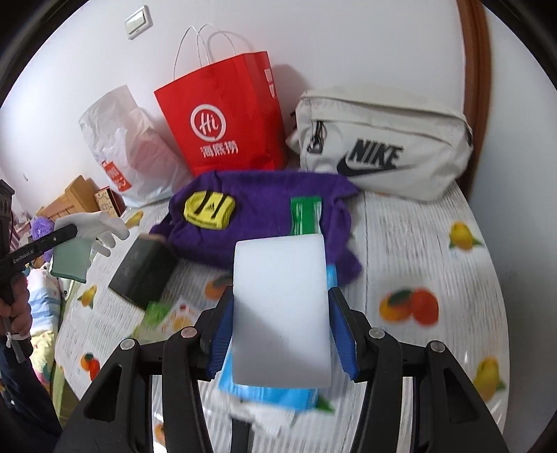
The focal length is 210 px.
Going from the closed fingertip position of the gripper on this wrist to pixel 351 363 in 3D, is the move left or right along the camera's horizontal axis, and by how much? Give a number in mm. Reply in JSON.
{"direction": "right", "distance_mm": 23}

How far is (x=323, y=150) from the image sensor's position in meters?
0.358

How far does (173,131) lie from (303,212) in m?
0.352

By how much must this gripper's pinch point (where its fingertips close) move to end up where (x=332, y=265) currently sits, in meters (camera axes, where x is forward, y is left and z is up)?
(0.100, -0.053, 0.005)

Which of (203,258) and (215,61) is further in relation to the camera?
(215,61)

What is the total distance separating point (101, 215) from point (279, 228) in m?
0.274

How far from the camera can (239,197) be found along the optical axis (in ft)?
1.383

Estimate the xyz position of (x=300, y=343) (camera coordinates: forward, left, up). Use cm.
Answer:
(9.5, -0.8, -5.2)

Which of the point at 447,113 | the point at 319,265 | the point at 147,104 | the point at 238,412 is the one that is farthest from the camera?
the point at 147,104

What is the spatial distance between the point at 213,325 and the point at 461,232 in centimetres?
38.9

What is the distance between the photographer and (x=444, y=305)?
211mm

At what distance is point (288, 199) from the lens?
0.395 metres

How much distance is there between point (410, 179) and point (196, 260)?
0.390 meters

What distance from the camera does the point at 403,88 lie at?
345mm

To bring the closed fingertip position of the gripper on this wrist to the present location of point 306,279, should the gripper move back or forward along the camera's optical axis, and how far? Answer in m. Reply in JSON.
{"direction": "back", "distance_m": 0.026}

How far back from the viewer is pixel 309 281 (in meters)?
0.103

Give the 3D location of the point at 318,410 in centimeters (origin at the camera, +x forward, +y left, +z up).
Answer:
(17.1, -3.8, -18.4)

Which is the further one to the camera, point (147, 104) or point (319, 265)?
point (147, 104)

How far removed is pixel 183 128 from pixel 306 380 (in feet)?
1.599

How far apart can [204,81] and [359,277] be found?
423mm

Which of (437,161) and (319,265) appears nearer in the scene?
(319,265)

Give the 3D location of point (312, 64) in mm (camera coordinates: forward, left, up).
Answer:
(353, -65, 378)

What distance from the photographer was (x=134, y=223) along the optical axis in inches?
18.49

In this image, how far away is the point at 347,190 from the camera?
334 millimetres

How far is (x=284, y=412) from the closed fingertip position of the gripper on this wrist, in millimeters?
160

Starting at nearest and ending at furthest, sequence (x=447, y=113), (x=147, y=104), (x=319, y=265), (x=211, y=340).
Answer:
(x=211, y=340)
(x=319, y=265)
(x=447, y=113)
(x=147, y=104)

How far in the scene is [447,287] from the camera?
225 mm
